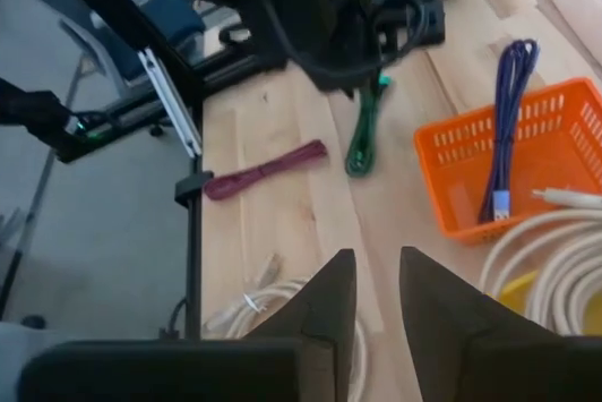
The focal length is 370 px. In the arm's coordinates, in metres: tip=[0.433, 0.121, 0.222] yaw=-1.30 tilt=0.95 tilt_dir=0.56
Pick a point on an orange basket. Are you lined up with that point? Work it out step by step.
Orange basket: at (577, 153)
Spot straight below the gripper: (460, 360)
Gap right in the image ~ 0.129 m
Gap up in the image ~ 0.169 m
Image right, in the arm's axes = (cos(yaw), sin(yaw)) = (cos(-1.30), sin(-1.30)) = (0.267, -0.964)
Image up, in the arm's axes = (-sin(yaw), cos(yaw)) = (0.964, 0.267)
Move = gap right * image right + gap up * image up = 0.129 * (0.267, -0.964) + 0.169 * (0.964, 0.267) = (0.197, -0.079) m
New position = tip + move = (0.433, 0.121) + (0.197, -0.079) = (0.630, 0.042) m
Distance to move = sqrt(0.197**2 + (-0.079)**2) = 0.212 m
Lined up (within 0.02 m)? 0.212 >= 0.02, so no
